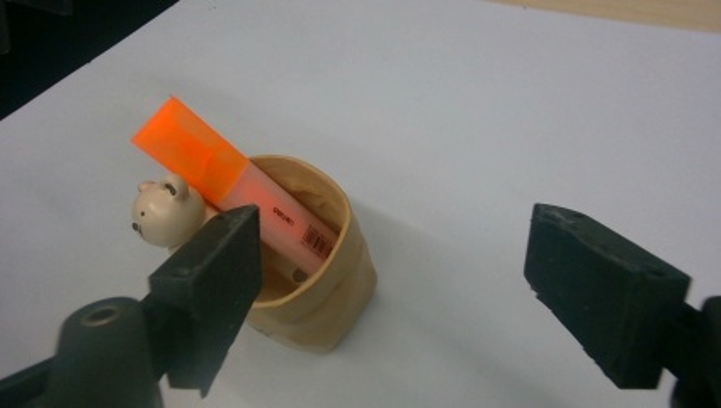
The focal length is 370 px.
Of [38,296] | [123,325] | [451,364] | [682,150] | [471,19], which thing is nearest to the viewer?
[123,325]

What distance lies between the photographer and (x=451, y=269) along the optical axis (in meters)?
0.206

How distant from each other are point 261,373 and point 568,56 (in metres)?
0.306

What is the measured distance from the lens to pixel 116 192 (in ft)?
0.965

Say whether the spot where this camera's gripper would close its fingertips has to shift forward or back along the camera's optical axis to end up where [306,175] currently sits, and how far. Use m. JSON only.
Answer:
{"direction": "forward", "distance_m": 0.055}

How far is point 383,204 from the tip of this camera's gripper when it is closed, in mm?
126

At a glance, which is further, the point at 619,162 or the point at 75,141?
the point at 75,141

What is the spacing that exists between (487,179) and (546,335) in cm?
9.8

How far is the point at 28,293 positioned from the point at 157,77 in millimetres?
231

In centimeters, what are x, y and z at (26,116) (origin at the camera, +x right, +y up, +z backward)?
(-34.7, 9.1, -38.3)

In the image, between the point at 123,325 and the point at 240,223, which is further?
the point at 240,223

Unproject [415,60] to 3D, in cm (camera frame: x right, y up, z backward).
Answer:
(4.8, 12.2, -31.5)

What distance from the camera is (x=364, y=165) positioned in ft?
0.853

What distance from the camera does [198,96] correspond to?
348 millimetres

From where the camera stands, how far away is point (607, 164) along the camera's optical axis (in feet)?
0.733

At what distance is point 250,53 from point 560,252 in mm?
366

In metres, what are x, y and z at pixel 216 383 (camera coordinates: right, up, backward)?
(-0.076, -0.095, -0.195)

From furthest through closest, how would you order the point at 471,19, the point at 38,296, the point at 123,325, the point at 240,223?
the point at 471,19 > the point at 38,296 > the point at 240,223 > the point at 123,325

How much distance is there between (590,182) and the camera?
219 millimetres

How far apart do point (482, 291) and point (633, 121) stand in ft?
0.510

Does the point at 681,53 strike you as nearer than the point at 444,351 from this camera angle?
No

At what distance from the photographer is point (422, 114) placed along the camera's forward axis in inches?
10.92

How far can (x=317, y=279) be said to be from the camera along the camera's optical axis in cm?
13.4

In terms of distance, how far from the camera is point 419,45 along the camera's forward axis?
326mm

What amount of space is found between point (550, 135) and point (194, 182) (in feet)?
0.715

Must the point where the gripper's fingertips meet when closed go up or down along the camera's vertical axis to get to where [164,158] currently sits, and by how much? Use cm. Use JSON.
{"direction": "up", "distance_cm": 2.4}

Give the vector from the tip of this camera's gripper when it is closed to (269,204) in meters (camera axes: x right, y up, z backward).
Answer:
(-0.049, 0.006, -0.055)
